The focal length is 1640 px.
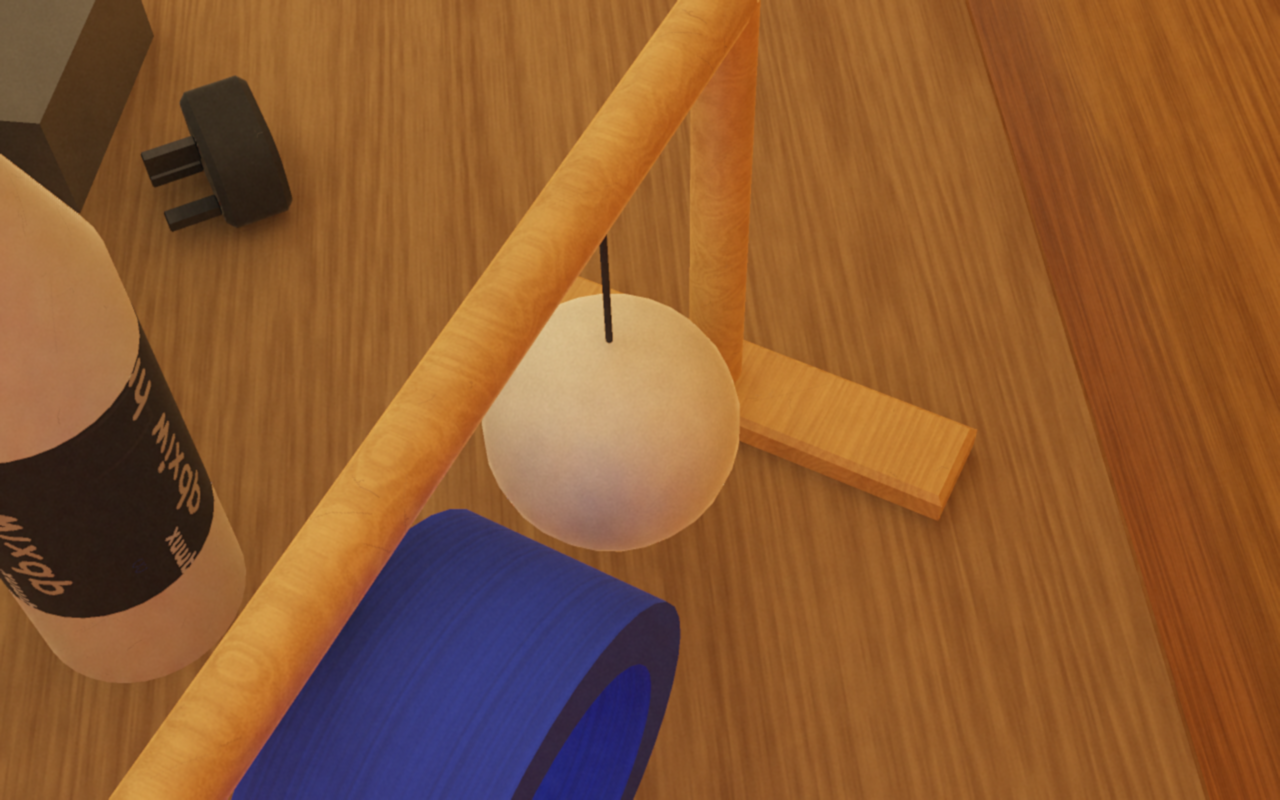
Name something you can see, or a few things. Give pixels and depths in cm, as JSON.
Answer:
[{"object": "charger", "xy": [223, 157], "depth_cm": 52.9}]

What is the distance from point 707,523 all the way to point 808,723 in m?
0.07

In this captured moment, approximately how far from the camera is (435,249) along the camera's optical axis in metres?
0.55

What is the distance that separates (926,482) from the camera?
0.48 metres

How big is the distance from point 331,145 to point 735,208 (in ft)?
0.66

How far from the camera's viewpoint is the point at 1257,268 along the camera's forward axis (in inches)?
18.05

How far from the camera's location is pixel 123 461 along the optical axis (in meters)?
0.39

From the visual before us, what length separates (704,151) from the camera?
1.368 ft

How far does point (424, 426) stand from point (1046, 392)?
0.871 feet

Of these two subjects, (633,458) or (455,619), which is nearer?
(455,619)

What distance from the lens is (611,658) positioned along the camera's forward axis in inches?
12.30

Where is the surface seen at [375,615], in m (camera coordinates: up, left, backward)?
(-0.040, 0.049, -0.306)

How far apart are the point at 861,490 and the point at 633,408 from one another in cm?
12.4

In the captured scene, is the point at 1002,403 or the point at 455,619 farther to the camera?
the point at 1002,403

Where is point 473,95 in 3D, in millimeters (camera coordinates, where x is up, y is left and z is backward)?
(110, 60, -592)

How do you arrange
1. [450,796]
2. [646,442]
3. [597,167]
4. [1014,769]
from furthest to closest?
[1014,769], [646,442], [597,167], [450,796]

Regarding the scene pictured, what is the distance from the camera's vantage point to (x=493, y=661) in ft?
0.98

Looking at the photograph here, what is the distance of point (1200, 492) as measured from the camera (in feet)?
1.69
